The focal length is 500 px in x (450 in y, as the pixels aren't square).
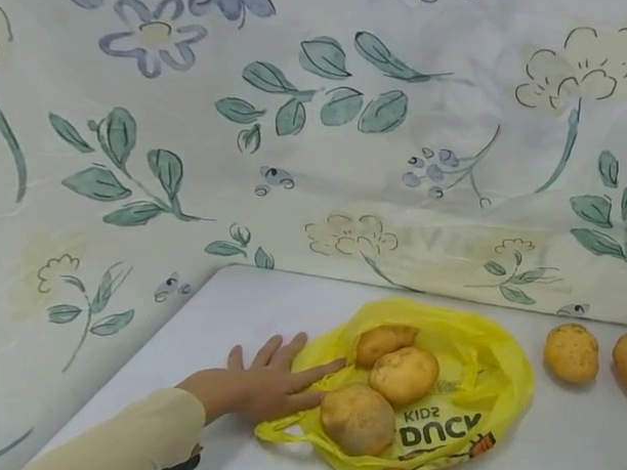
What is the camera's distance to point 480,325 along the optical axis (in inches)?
22.55

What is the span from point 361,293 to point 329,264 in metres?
0.077

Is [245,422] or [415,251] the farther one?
[415,251]

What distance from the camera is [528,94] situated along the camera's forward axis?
478 millimetres

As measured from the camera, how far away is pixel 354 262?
0.734 m

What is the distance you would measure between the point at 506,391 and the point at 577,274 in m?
0.205

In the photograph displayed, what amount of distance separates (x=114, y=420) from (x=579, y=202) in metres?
0.484

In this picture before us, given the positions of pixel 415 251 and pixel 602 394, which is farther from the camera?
pixel 415 251

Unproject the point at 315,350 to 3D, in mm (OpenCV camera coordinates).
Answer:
(5, 163, 662)

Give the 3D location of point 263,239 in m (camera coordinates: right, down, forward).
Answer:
(-0.067, 0.007, 0.778)

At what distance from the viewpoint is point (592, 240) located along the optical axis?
551 mm

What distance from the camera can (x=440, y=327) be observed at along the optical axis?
0.607 meters

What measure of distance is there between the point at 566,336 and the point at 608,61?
1.187ft

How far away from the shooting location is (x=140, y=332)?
0.737 metres

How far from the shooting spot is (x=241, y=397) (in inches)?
21.15

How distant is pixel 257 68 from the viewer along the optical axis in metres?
0.588

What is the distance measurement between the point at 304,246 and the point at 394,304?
17.9 centimetres

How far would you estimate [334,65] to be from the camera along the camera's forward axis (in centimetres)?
55.6

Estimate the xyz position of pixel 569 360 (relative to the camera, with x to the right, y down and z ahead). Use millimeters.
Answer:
(300, 171, 544)

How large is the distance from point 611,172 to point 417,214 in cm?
24.9
